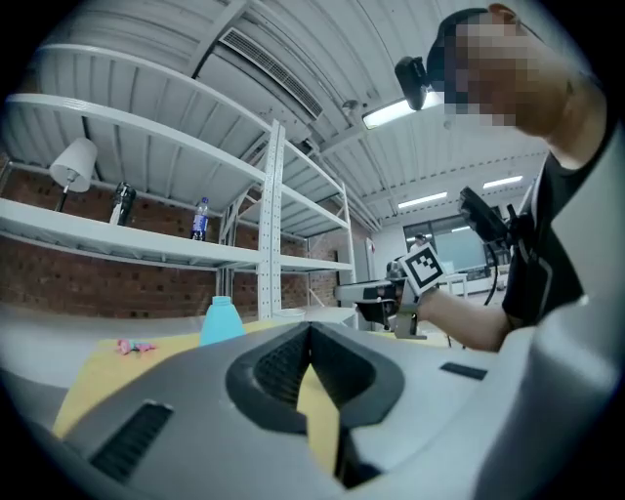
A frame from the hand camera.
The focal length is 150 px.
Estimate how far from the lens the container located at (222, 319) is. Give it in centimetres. 16.1 centimetres, roughly.
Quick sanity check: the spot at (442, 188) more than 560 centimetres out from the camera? no
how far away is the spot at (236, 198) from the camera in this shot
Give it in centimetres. I'd say 85.6 centimetres.
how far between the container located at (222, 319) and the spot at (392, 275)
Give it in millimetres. ~277 millimetres
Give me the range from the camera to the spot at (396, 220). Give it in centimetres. Approximately 452.0 centimetres.
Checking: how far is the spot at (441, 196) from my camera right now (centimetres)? Roughly 251.9 centimetres.
